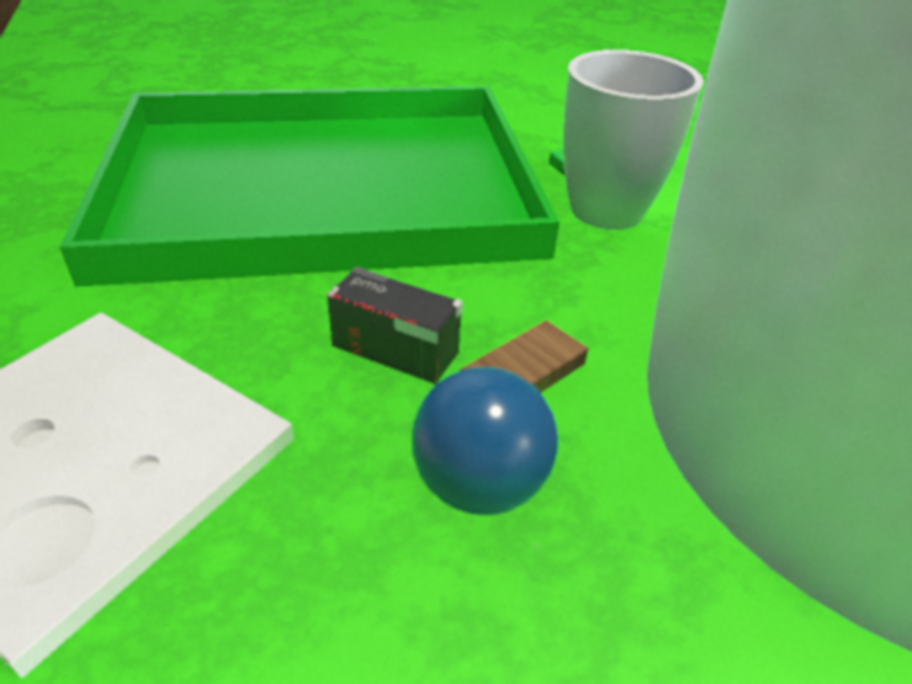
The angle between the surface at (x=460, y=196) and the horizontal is 0°.
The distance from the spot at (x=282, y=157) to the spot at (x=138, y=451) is 258mm.
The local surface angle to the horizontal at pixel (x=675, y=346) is 86°.
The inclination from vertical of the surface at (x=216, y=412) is 90°.
